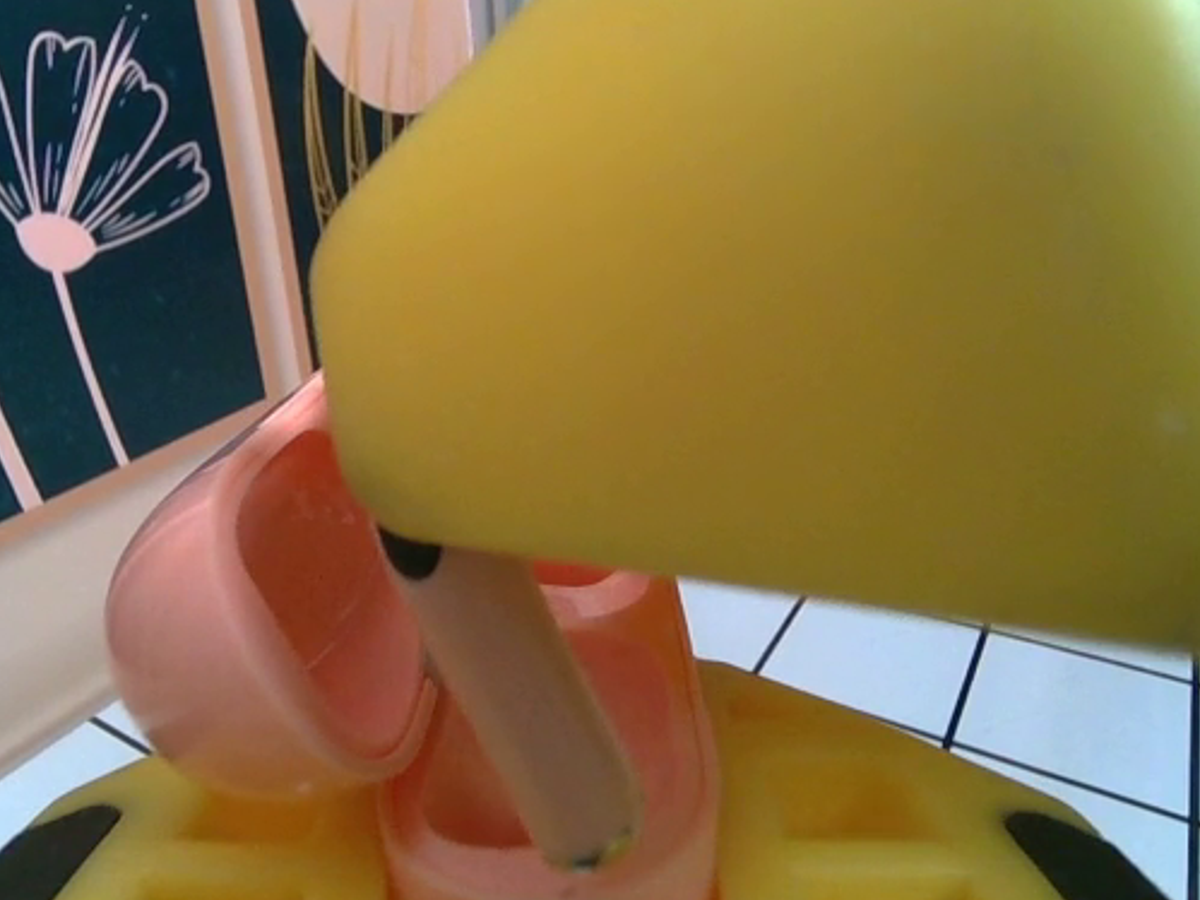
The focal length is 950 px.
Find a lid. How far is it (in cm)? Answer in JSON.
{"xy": [268, 653], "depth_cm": 5.1}
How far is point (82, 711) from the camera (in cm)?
52.3
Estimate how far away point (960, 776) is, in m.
0.064
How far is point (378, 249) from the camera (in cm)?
4.1
